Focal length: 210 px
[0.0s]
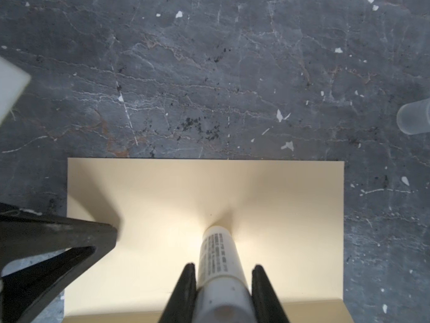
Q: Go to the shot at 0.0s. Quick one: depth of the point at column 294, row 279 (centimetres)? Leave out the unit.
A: 17.1
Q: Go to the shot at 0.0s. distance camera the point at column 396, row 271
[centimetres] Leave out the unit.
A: 17.6
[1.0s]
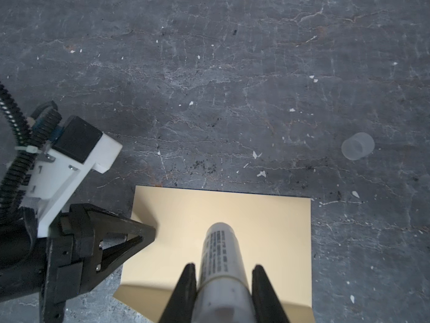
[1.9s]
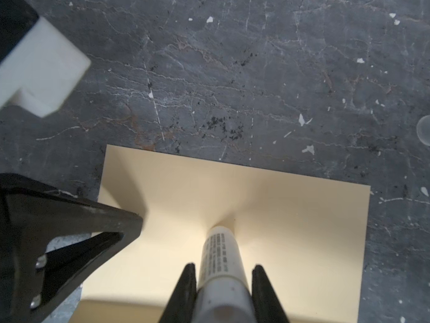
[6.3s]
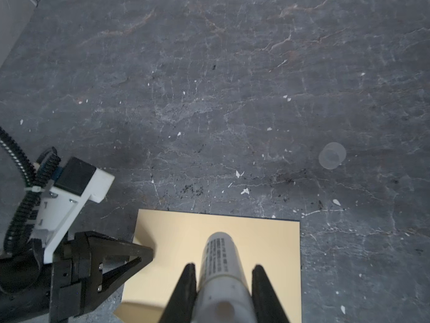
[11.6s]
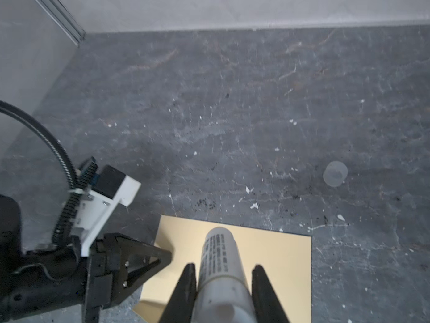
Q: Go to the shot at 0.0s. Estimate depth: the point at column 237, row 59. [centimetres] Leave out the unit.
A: 16.8
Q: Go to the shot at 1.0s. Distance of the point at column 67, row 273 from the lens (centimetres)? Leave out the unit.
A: 16.3
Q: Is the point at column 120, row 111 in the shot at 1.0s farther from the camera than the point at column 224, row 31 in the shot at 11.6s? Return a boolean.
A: false
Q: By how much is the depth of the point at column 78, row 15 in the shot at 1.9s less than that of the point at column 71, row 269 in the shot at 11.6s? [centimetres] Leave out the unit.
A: 4.6
